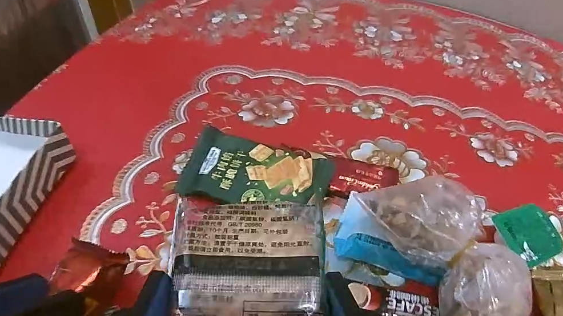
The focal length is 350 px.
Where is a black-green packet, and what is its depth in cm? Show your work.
Position in the image: (226, 167)
Edge pixels: (190, 159), (314, 193)
Span in the image = √((314 - 190)² + (193 - 159)²) = 129 px
Actual span ≈ 8.7 cm
Depth = focal length · actual span / span in the image = 350 · 8.7 / 129 = 23.6 cm
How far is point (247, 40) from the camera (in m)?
0.385
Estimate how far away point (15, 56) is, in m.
0.521
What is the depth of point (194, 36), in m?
0.408
